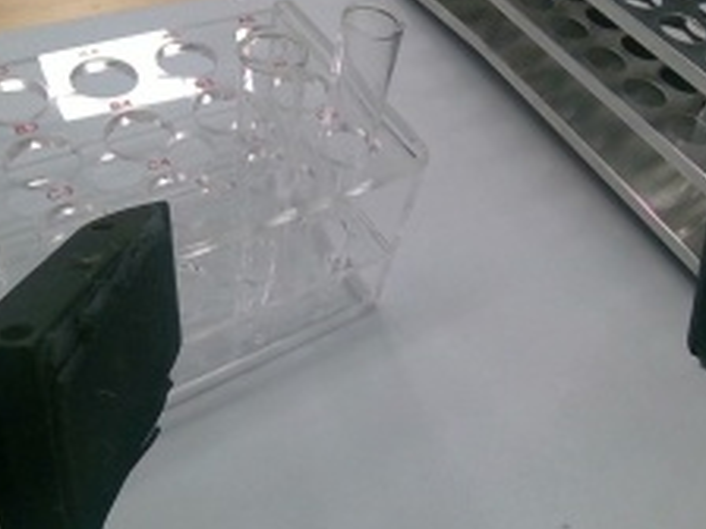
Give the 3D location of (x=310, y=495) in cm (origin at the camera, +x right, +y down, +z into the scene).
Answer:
(-1.2, 6.5, 19.7)

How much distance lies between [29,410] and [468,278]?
20.5 cm

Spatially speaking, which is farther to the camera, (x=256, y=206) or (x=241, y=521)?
(x=241, y=521)

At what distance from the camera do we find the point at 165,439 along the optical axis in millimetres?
200

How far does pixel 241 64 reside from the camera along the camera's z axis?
19.8cm

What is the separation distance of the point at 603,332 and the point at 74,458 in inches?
8.56

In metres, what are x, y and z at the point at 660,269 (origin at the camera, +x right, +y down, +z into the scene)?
(0.125, 0.002, 0.275)

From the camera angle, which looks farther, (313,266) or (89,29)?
(89,29)

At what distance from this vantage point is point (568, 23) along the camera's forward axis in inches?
11.40

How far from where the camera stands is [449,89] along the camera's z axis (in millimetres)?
325

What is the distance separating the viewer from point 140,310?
8.1 centimetres

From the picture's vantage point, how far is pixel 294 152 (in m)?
0.180

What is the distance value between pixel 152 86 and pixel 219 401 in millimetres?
94

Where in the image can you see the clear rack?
[14,218]

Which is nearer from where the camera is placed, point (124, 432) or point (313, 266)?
point (124, 432)

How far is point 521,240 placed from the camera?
0.892 feet

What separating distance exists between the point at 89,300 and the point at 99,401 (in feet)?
0.035

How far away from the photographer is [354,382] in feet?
0.726
